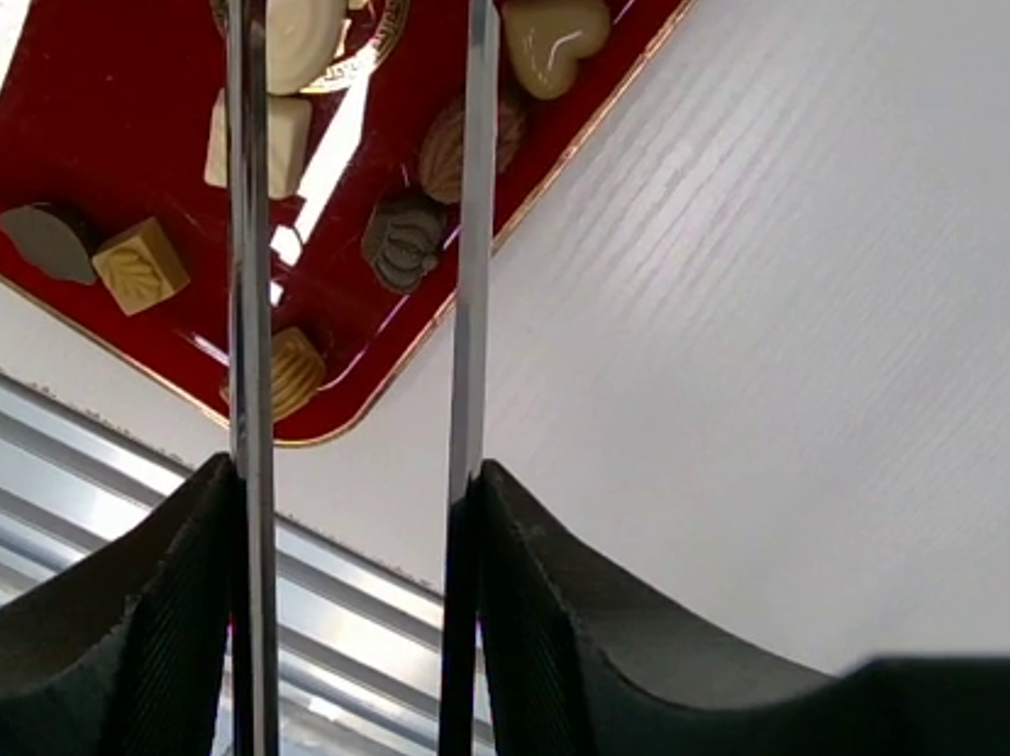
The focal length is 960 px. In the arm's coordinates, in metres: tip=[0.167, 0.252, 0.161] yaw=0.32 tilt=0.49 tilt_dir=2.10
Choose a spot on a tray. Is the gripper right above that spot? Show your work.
Tray: at (79, 47)
Where the gripper would land: (413, 244)
Error right in the image ≈ -0.097 m
Error up in the image ≈ 0.051 m
Image right, in the arm's axes = (cos(yaw), sin(yaw)) = (cos(0.32), sin(0.32)) = (0.949, 0.315)
Image up, in the arm's axes = (-sin(yaw), cos(yaw)) = (-0.315, 0.949)
Move = error right * image right + error up * image up = -0.097 * (0.949, 0.315) + 0.051 * (-0.315, 0.949) = (-0.108, 0.018) m
Goal = tip + move = (0.167, 0.252) + (-0.108, 0.018) = (0.059, 0.270) m
Length of the move = sqrt((-0.108)^2 + 0.018^2) = 0.109 m
Lined up (within 0.02 m)? 0.109 >= 0.02, so no
